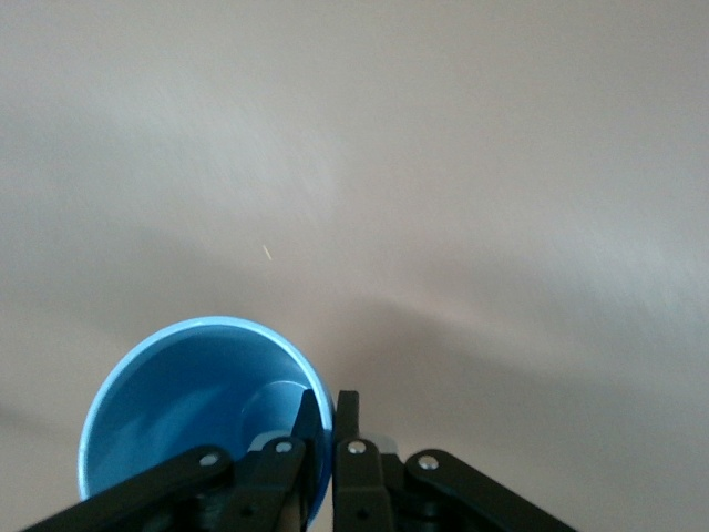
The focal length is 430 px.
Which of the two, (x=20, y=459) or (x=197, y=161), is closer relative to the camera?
(x=197, y=161)

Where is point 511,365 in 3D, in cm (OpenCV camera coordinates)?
(10.4, 6.4, 29.0)

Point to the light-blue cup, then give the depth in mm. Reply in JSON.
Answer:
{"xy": [199, 427], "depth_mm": 182}

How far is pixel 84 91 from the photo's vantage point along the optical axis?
29.3 cm

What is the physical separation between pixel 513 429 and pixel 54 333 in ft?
1.11

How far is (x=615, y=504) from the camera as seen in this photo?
0.30 metres

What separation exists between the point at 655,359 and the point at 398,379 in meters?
0.17

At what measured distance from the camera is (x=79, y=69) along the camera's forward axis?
0.956 ft

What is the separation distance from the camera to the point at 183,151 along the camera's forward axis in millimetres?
292

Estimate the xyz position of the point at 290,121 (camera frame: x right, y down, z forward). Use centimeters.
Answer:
(-4.4, -9.9, 28.3)

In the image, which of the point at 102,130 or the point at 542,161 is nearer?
the point at 542,161

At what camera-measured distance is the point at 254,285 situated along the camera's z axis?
29.9 cm

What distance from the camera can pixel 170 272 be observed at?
0.994ft

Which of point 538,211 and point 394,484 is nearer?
point 394,484

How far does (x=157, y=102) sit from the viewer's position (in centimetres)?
28.9

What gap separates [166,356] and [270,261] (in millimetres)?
142

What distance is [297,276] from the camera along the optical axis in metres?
0.29

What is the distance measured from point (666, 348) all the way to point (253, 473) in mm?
287
